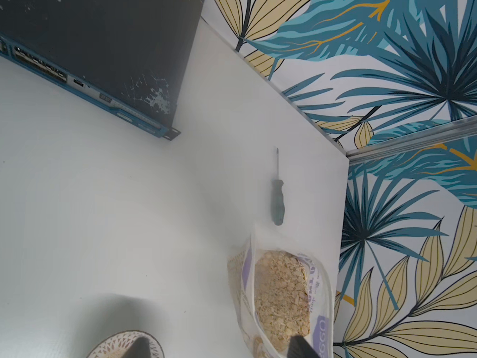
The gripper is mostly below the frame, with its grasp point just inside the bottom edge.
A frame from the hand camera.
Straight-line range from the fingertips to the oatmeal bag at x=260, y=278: 10.5 cm.
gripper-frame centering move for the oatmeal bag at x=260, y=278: Right: 3.4 cm / down: 4.6 cm.
